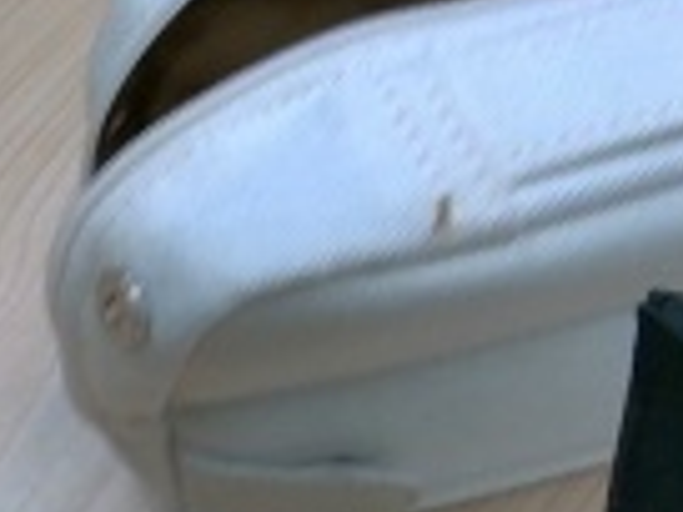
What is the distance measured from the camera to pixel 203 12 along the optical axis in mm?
162

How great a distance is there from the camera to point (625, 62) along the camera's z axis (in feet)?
0.485

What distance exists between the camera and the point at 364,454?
0.605 feet

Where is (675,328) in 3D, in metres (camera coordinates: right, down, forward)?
(0.028, 0.007, 0.099)

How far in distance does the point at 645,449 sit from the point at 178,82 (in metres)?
0.092

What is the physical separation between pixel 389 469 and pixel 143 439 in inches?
1.72

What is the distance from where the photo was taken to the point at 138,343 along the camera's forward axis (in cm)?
14.0

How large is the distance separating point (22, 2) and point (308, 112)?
19.6 cm

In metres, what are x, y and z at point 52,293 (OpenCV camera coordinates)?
(-0.041, 0.005, 0.150)

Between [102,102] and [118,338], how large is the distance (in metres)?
0.039

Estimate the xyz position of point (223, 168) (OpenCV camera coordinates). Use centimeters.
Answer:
(-1.5, -1.1, 13.6)

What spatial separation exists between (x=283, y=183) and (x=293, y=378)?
3.6 centimetres

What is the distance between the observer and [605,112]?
143 millimetres

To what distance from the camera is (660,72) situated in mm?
147

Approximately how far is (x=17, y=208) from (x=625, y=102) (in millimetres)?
161

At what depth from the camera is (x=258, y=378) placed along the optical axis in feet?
0.503

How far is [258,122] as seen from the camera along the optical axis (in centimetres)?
13.9

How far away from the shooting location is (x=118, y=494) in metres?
0.212
